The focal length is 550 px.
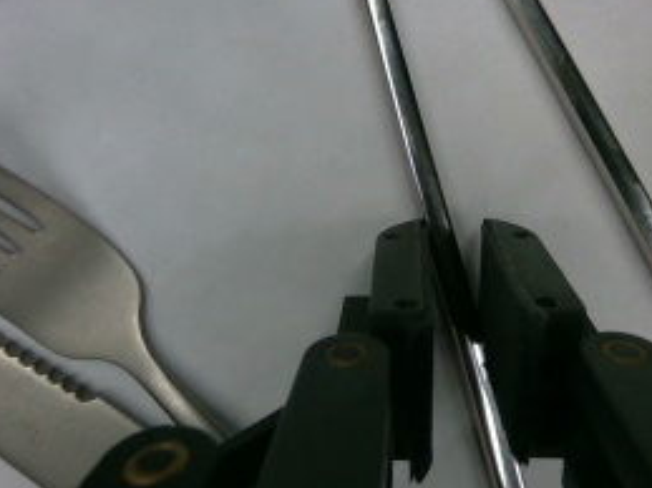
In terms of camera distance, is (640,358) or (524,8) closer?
(640,358)

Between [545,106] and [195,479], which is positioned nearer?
[195,479]

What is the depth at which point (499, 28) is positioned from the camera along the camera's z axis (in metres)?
0.102

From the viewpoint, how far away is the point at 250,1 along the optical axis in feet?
0.341

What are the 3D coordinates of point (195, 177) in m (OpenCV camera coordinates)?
(-0.024, -0.013, 0.109)

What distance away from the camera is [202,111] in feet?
0.351

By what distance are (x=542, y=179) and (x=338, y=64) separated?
4.6cm

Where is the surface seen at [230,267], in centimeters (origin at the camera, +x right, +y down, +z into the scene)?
(-1.8, 0.5, 11.0)

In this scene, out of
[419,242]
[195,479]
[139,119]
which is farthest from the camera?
[139,119]

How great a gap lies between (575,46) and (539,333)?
6.5cm

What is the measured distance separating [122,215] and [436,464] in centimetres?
8.0

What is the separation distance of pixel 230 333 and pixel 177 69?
0.169ft

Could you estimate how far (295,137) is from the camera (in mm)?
107

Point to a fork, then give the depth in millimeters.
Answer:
[28, 257], 110 millimeters

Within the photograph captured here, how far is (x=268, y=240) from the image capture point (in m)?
0.109

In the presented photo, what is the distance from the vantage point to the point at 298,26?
4.09 inches

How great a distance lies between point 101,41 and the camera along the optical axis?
0.106 metres

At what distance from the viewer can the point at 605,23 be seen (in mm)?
101
